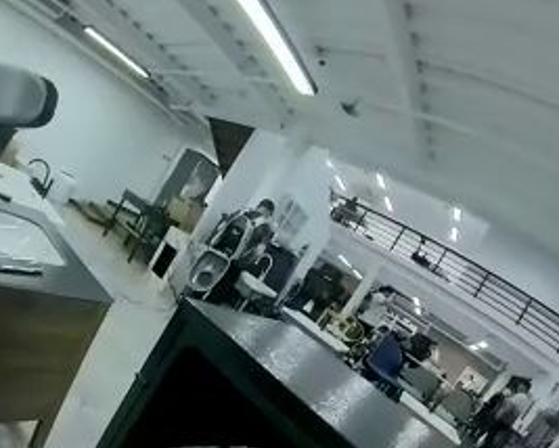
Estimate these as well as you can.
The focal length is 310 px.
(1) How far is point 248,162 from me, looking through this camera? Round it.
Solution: The z-distance from the camera to point 248,162 is 4.1 m.
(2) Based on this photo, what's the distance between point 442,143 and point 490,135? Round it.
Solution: Straight-line distance, point 442,143 to point 490,135: 0.5 m.
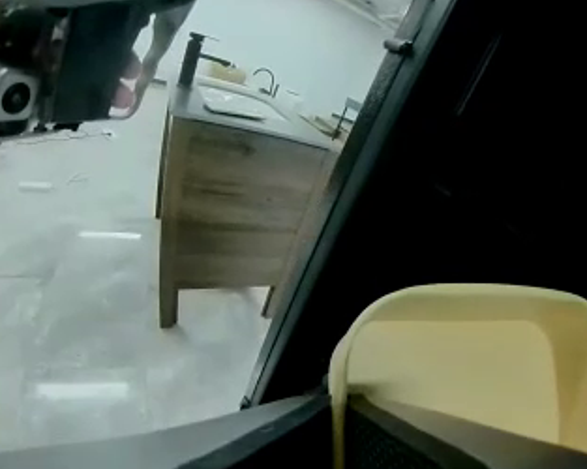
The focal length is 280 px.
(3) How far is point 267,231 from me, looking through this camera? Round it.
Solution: The z-distance from the camera to point 267,231 is 1.0 m.
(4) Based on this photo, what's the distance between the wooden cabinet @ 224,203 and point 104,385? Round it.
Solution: Straight-line distance, the wooden cabinet @ 224,203 to point 104,385: 0.8 m.
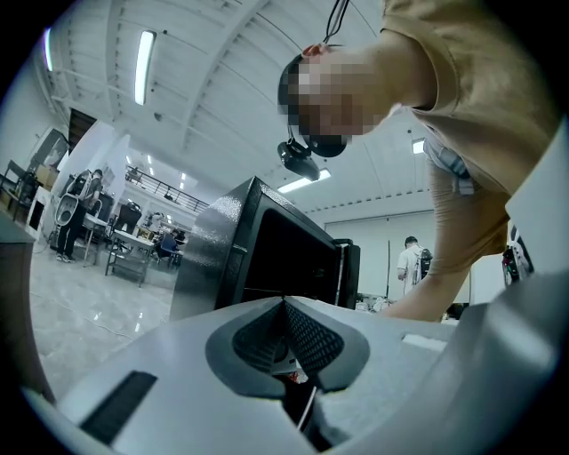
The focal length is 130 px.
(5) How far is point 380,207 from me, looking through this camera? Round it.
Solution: The z-distance from the camera to point 380,207 is 2.8 m.
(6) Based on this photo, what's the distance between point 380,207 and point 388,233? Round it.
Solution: Straight-line distance, point 380,207 to point 388,233: 0.6 m.
